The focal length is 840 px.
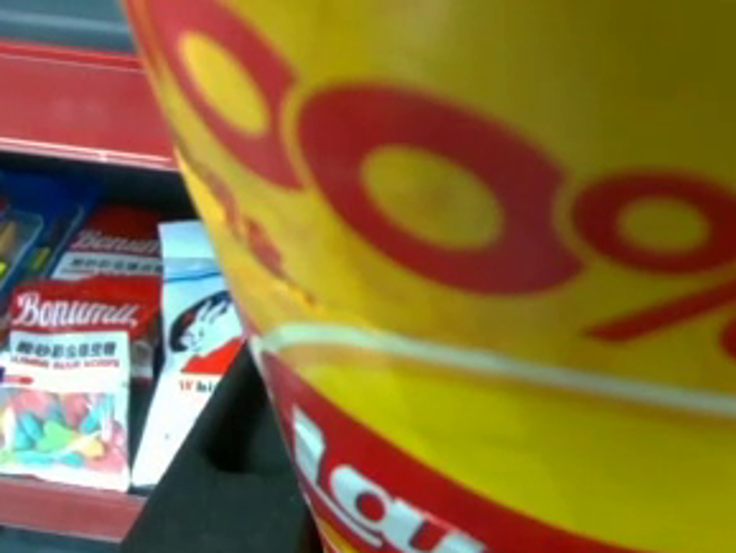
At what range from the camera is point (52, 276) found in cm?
77.2

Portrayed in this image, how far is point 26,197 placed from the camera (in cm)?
82.0

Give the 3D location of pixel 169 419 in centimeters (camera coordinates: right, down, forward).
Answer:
(-15.2, 11.0, 67.4)

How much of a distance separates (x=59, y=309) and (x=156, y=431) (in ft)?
0.454

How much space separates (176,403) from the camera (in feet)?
2.218

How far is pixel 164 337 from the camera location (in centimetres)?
69.8

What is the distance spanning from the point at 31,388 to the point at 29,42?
44.5 centimetres

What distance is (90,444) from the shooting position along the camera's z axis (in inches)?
26.65

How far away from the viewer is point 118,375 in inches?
27.12

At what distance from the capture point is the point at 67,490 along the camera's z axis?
67.2 cm

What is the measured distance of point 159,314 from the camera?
712 millimetres

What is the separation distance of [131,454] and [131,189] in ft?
0.923

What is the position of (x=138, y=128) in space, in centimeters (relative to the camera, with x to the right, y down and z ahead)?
(-8.2, -5.3, 31.2)

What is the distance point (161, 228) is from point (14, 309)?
136 mm

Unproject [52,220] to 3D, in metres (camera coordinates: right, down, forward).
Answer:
(-0.289, -0.052, 0.813)

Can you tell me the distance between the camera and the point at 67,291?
2.421 feet
